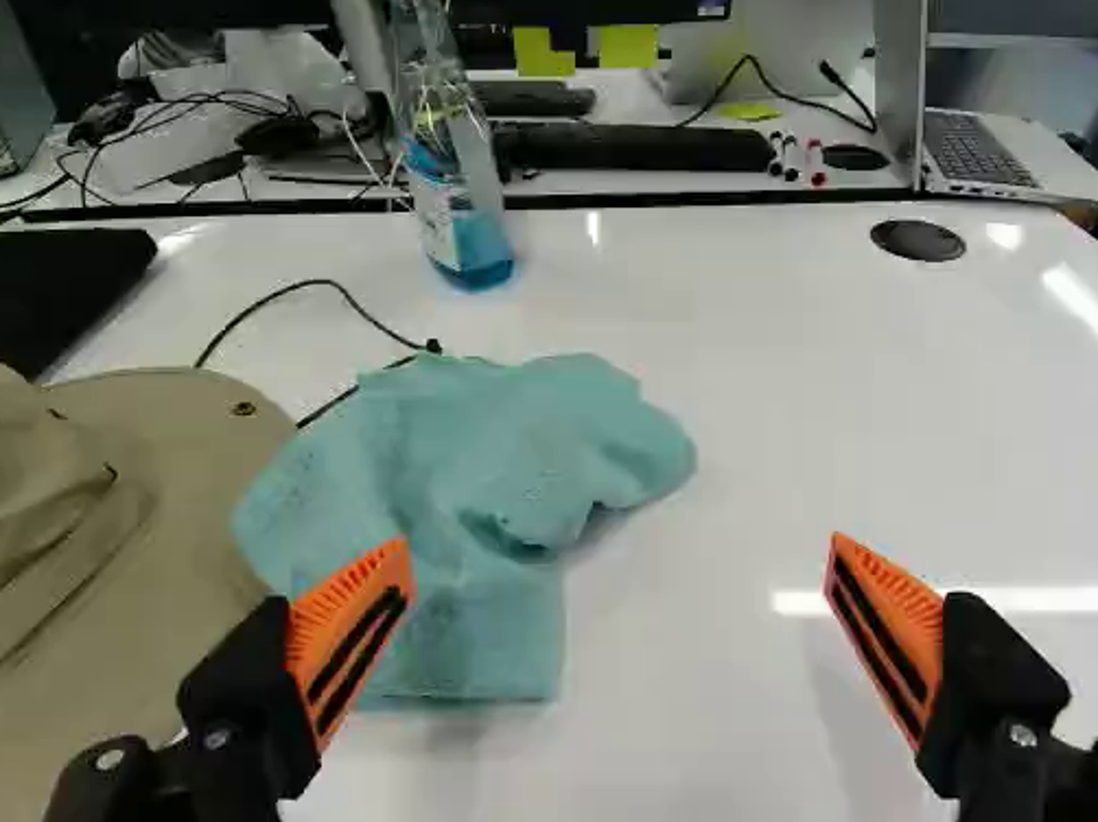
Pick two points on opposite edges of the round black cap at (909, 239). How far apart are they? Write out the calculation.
Real size ≈ 9.3 cm
Endpoints: (870, 235), (966, 245)
Apparent size = √((966 − 870)² + (245 − 235)²) = 97 px
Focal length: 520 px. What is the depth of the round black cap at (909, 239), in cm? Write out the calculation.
Depth = focal length × real size ÷ apparent size = 520 × 9.3 ÷ 97 = 49.9 cm
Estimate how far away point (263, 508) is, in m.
0.25
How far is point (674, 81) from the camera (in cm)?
81.3
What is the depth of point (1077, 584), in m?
0.26
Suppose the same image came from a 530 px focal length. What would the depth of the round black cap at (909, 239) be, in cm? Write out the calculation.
Depth = focal length × real size ÷ apparent size = 530 × 9.3 ÷ 97 = 50.8 cm
